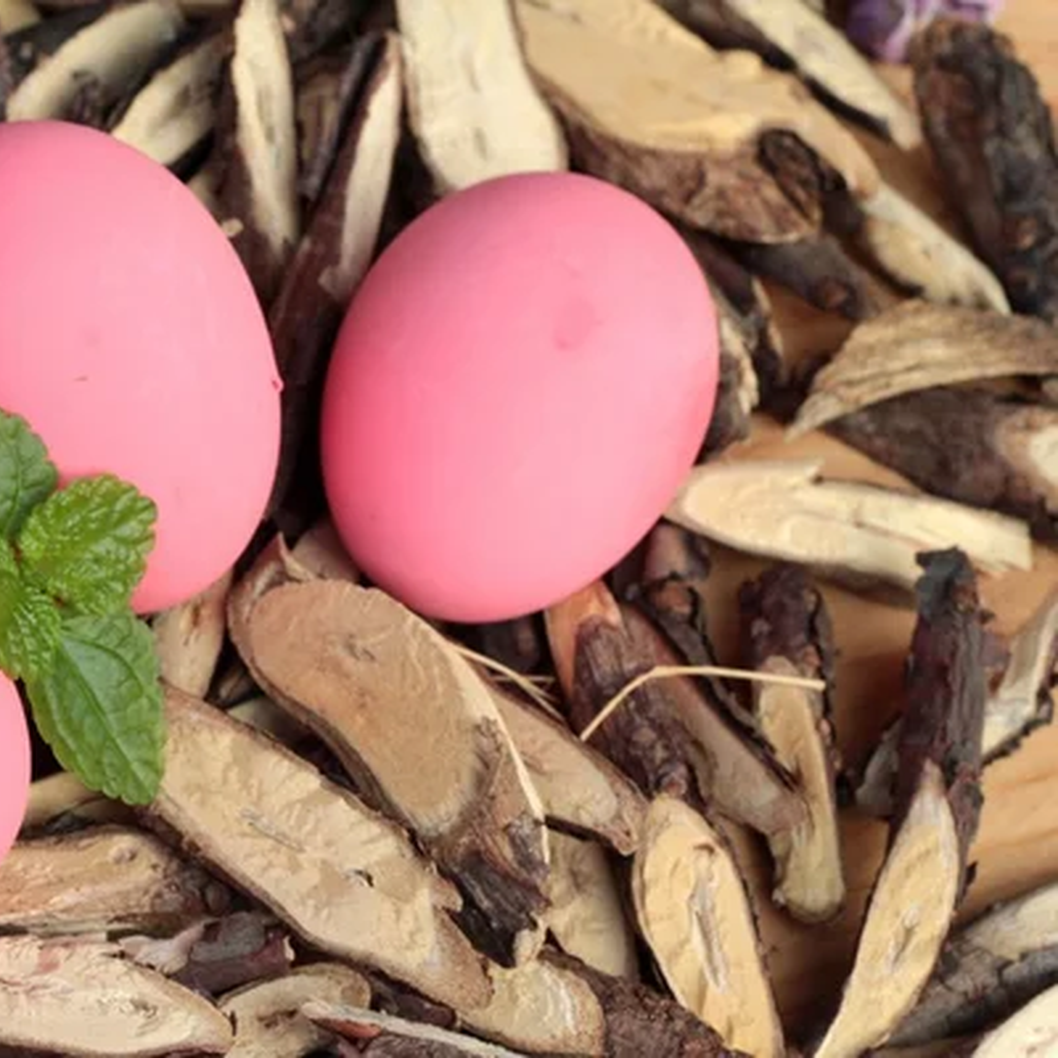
The longest measurement of the green mint leaf at (x=104, y=707) is around 1.9 cm.
In reality, the green mint leaf at (x=104, y=707) is 1.3 cm wide.
Based on the photo, the length of the bark-covered root piece at (x=334, y=263) is estimated at 5.6 cm.
From the image, the width of the bark-covered root piece at (x=334, y=263) is estimated at 0.9 cm.
